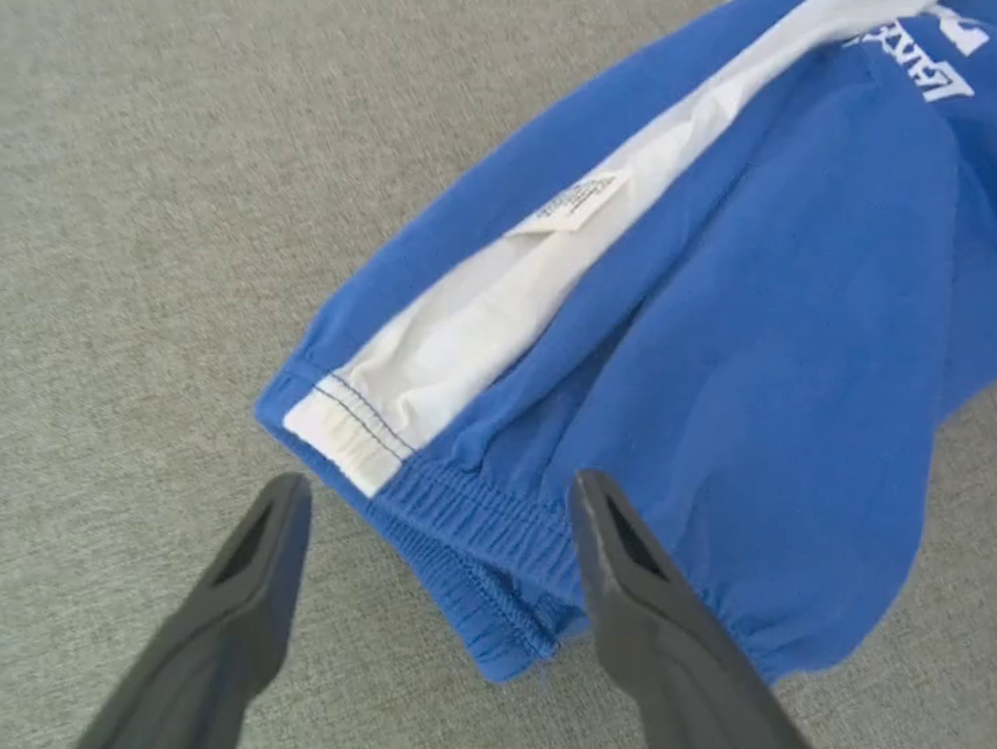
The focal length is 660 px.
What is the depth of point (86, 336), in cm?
18.5
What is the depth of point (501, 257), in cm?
17.7
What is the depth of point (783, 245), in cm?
18.9
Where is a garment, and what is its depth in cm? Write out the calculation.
Position in the image: (698, 306)
Opposite edges: (562, 101), (924, 510)
Apparent size = sqrt((924 - 562)^2 + (510 - 101)^2) = 546 px
Physical size ≈ 15.3 cm
Depth = focal length * physical size / apparent size = 660 * 15.3 / 546 = 18.5 cm
